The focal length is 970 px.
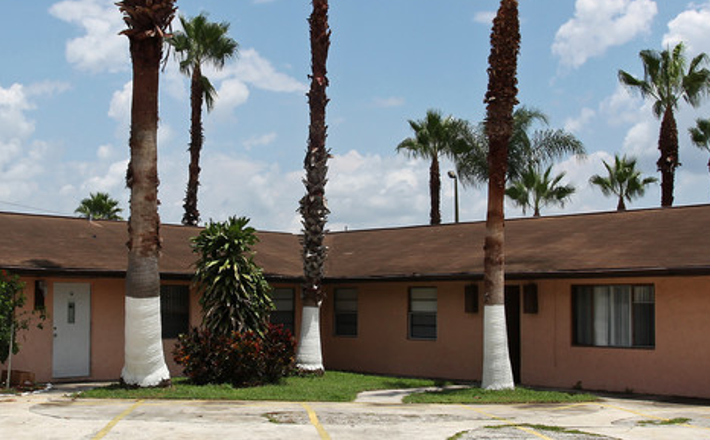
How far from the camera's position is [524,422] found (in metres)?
14.2

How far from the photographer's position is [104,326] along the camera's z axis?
69.7ft

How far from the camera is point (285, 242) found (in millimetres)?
28358

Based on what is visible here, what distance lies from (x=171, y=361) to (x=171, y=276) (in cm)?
207

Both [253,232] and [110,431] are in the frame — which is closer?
[110,431]

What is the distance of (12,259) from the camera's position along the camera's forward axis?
1933 centimetres

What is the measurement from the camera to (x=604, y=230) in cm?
2242

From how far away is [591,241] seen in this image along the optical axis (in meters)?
21.9

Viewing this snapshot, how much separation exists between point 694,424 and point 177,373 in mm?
11155

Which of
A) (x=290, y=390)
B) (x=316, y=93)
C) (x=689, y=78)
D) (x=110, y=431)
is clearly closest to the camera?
(x=110, y=431)

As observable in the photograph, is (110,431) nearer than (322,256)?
Yes

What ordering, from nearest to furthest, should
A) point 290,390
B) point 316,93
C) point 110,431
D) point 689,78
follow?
1. point 110,431
2. point 290,390
3. point 316,93
4. point 689,78

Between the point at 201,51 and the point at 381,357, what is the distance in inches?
623

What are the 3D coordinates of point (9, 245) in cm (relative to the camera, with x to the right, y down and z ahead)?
(-741, 56, 2029)

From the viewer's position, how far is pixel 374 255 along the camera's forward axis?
25.9 m

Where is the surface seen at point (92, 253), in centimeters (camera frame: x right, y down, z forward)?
(-592, 75, 2136)

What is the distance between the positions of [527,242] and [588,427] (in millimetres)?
9529

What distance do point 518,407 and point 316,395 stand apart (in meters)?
3.64

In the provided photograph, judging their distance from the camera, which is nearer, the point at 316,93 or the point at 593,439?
the point at 593,439

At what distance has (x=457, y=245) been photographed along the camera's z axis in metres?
24.4

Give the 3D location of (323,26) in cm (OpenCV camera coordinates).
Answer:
(-72, -430, 2140)

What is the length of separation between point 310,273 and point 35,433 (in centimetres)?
944

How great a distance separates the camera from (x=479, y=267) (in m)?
21.7
